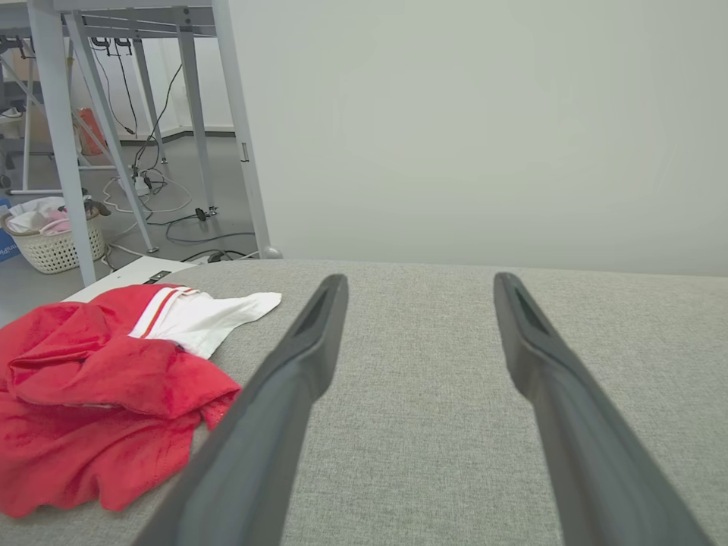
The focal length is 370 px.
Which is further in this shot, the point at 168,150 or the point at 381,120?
the point at 168,150

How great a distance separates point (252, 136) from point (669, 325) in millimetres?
668

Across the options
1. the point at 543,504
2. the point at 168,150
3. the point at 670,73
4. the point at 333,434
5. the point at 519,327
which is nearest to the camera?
the point at 519,327

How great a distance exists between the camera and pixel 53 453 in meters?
0.22

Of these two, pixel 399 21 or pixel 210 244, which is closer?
pixel 399 21

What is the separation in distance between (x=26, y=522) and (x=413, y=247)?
23.43 inches

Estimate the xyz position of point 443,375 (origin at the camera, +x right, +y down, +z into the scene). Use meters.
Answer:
(0.064, 0.083, 0.295)

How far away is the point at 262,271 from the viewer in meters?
0.48

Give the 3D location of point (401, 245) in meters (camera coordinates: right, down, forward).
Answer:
(0.073, -0.054, 0.709)

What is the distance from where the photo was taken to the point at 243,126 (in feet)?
2.16

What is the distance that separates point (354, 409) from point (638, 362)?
0.786 ft

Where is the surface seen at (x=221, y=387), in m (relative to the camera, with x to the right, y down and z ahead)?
(-0.100, 0.081, 0.274)

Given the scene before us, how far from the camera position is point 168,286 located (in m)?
0.39

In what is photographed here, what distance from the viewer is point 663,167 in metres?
0.53

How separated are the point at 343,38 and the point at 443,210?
1.037ft

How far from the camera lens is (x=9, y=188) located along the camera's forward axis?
1935 mm

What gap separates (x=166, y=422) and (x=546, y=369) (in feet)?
0.86

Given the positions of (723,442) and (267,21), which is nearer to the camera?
(723,442)

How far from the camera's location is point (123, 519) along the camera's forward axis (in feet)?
0.75

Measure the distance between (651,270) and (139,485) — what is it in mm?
771

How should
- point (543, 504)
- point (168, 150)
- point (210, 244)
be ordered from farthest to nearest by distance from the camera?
point (168, 150), point (210, 244), point (543, 504)

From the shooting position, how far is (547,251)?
646 mm

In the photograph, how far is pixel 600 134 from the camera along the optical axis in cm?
52.7
